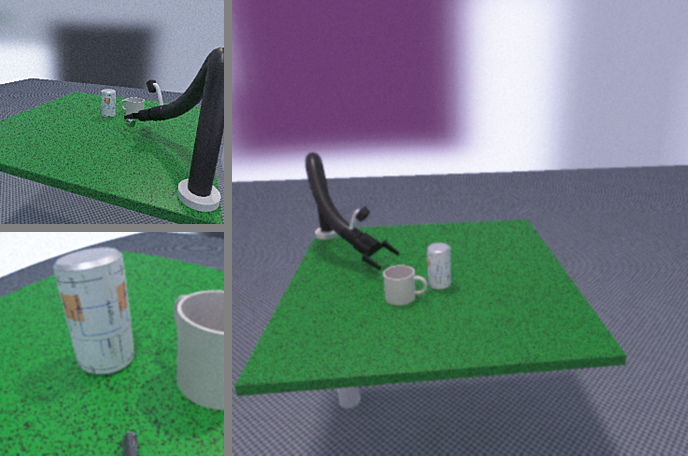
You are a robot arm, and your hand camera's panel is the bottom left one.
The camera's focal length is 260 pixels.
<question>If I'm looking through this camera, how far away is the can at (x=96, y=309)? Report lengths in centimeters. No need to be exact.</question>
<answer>23 centimeters</answer>
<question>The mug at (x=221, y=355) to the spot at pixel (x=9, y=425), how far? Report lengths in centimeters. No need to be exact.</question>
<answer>20 centimeters</answer>
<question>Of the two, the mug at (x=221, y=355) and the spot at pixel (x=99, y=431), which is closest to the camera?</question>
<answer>The mug at (x=221, y=355)</answer>
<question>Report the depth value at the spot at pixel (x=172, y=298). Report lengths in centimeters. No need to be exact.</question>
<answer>42 centimeters</answer>
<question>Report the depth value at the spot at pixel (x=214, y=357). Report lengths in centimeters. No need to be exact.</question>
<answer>19 centimeters</answer>
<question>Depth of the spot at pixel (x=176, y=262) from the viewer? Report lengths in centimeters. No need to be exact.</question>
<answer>59 centimeters</answer>
